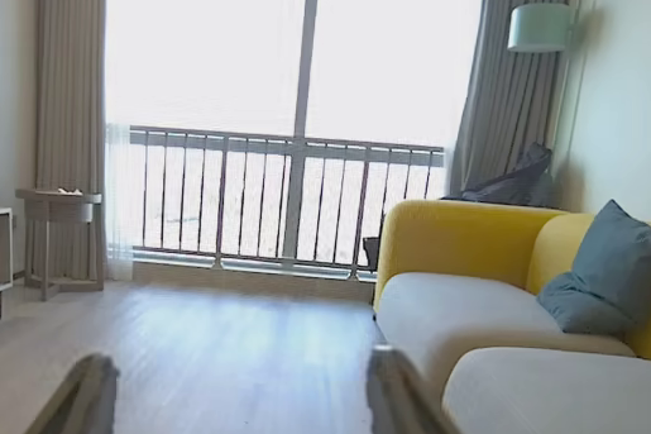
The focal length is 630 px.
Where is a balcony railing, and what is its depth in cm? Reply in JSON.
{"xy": [263, 198], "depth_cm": 361.9}
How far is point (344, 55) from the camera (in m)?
3.454
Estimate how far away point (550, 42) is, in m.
3.017
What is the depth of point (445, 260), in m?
2.627
